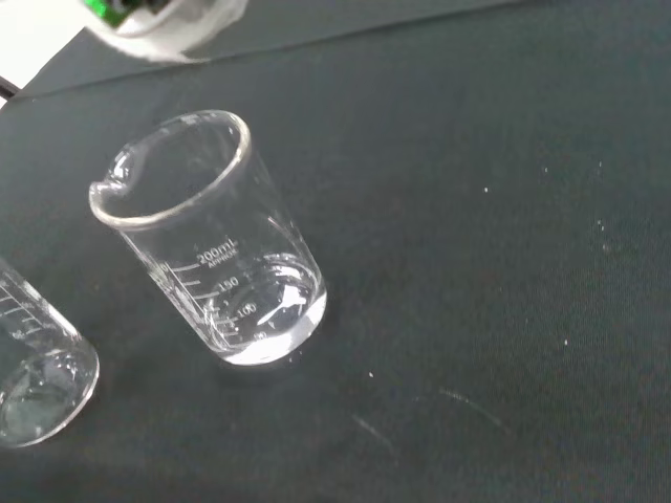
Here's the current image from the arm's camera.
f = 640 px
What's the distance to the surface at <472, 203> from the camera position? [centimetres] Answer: approximately 32.1 cm
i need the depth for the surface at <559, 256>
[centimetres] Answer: approximately 28.0 cm
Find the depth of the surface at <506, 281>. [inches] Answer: approximately 11.0 in
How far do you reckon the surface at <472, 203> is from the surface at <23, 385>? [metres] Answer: approximately 0.227 m
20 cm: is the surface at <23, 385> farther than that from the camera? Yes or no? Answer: yes
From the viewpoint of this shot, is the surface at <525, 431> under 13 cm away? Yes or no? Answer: no
